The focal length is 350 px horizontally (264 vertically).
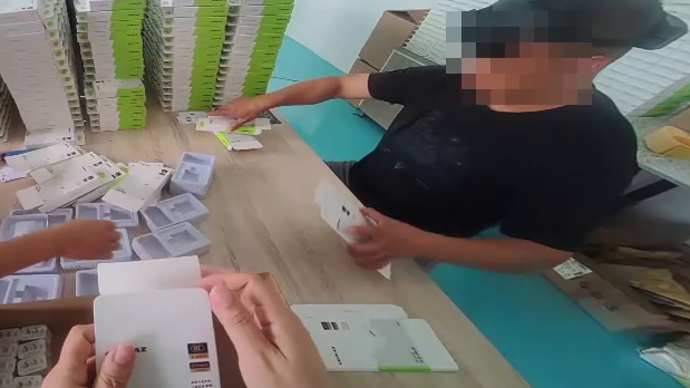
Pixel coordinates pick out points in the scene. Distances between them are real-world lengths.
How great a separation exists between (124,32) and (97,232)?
2.395 ft

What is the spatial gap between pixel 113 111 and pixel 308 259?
0.715 metres

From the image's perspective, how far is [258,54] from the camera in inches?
39.79

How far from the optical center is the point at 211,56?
933mm

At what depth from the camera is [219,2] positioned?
821 millimetres

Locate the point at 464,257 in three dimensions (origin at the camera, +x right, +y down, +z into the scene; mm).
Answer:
(183, 144, 864)

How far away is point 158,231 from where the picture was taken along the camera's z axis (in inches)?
26.84

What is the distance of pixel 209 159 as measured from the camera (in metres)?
0.842

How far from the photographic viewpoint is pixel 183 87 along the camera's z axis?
1000 millimetres

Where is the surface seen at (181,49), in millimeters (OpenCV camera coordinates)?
(-391, -535, 869)

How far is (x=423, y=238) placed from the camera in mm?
806

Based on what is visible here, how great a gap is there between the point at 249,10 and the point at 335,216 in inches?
28.83

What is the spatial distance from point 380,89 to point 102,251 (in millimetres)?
1001

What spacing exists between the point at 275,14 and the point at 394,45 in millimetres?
1569

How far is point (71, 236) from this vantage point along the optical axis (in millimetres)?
414

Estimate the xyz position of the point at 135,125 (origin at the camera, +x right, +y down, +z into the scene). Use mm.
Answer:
(-552, -256, 900)

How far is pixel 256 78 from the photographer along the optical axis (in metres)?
1.086

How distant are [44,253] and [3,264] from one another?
0.191 ft
